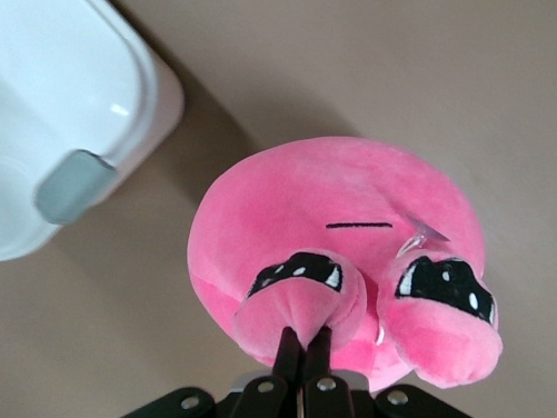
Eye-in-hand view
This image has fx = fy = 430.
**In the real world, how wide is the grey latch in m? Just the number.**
0.040

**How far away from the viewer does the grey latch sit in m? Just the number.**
0.345

